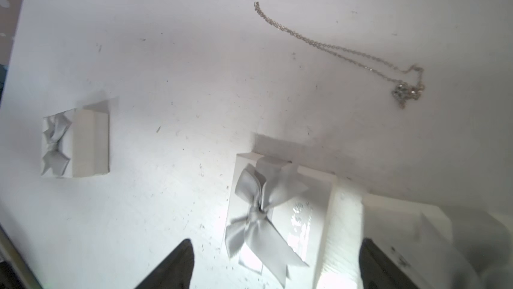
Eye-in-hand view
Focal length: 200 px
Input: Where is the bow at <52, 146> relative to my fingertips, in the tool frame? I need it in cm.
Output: left 25.4 centimeters / down 2.5 centimeters / forward 13.3 centimeters
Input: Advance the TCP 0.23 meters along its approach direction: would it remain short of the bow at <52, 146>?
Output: no
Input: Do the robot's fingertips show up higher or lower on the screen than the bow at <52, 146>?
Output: lower
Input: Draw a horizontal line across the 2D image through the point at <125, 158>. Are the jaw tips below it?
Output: yes
